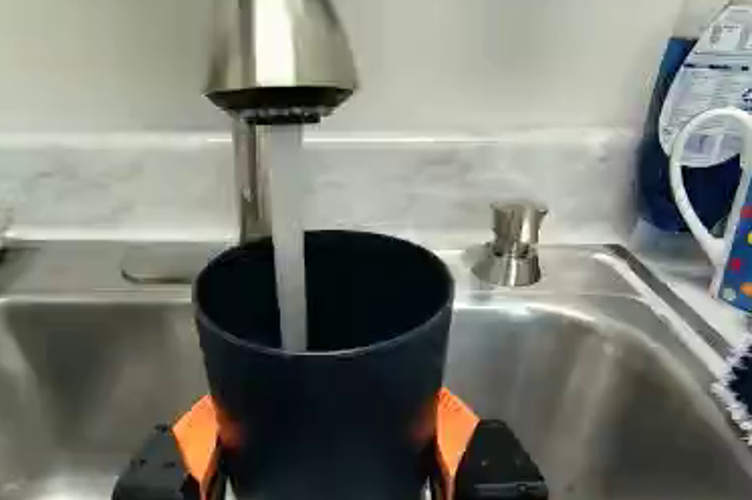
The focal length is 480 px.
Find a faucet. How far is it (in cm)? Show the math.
Location: (279, 45)
Endpoints: (211, 37), (333, 8)
Span in pixels = √((333 − 211)² + (37 − 8)²) = 125 px
Actual span ≈ 4.0 cm
Distance = focal length × actual span / span in pixels = 480 × 4.0 / 125 = 15.4 cm
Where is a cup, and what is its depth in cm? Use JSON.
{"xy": [329, 424], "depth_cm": 11.5}
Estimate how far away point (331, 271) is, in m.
0.184
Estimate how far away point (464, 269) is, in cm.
40.8
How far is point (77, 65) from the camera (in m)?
0.430
